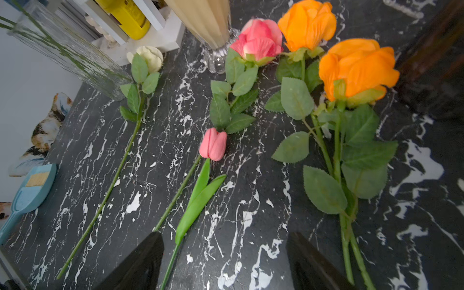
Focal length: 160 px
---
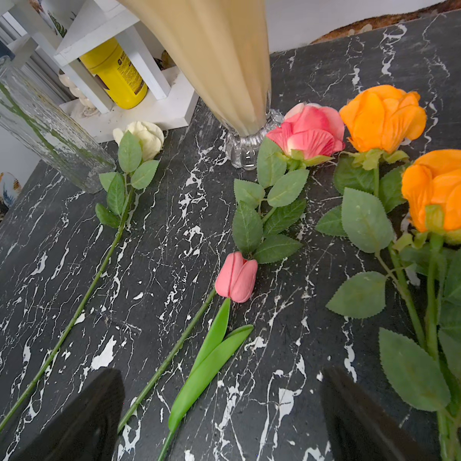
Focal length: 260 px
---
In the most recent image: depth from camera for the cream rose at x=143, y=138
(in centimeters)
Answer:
41.5 cm
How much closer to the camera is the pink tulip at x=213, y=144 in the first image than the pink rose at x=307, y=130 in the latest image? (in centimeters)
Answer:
3.9 cm
